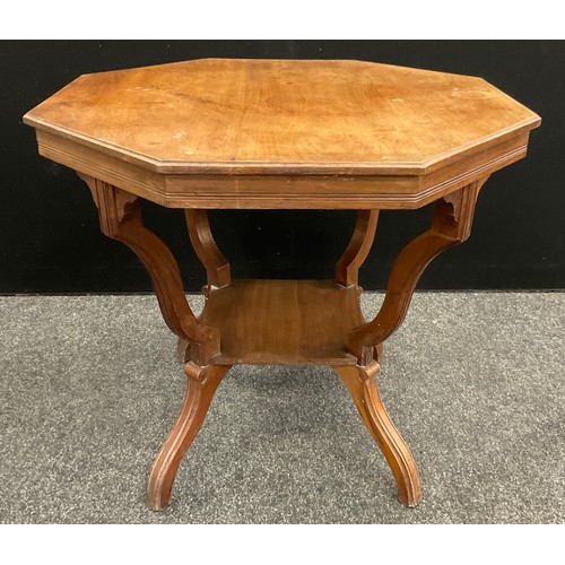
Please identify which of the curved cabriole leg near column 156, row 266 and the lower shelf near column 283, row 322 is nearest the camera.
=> the curved cabriole leg
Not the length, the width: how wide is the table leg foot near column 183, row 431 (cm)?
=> 4.4 centimetres
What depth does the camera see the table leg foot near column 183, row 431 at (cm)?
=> 184.4 centimetres
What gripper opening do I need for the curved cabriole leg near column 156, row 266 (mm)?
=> 50 millimetres
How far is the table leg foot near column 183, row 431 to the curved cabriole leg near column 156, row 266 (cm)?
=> 35.0 centimetres
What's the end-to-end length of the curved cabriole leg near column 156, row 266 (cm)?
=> 38.0 centimetres
